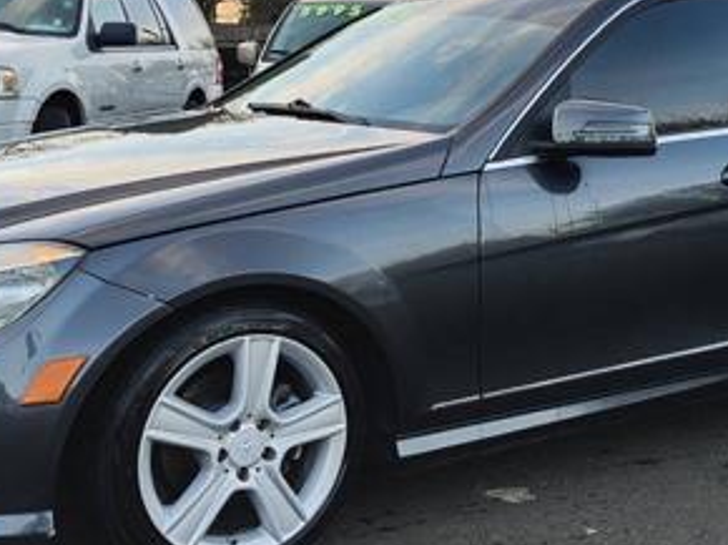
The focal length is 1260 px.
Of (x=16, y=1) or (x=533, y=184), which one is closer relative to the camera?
(x=533, y=184)

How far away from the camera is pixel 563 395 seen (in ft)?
12.8

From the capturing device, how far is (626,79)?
13.5ft

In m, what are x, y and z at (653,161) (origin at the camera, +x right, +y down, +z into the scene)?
(0.94, -0.36, 4.04)

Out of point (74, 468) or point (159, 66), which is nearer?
point (74, 468)

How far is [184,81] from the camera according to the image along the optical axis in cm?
1135

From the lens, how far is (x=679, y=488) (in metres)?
4.16

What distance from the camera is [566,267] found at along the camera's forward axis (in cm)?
383

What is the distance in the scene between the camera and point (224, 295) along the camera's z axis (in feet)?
10.9

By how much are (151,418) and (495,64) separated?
1646 millimetres

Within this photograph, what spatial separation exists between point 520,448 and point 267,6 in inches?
2243

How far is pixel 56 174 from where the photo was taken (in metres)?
3.67

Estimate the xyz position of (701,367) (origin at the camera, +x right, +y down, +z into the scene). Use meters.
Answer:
(1.15, 0.32, 4.22)

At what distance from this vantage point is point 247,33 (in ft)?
154

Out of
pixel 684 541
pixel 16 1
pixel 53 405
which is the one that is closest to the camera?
pixel 53 405

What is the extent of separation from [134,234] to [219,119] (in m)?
1.35

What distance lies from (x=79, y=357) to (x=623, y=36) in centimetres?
211

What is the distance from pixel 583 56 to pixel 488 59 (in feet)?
1.04

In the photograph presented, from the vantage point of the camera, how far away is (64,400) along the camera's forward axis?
3.09 meters

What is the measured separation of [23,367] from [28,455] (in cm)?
22

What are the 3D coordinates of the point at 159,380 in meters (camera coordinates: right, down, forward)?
(-0.51, 0.27, 3.22)

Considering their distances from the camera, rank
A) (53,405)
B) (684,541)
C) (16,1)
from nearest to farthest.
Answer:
(53,405), (684,541), (16,1)
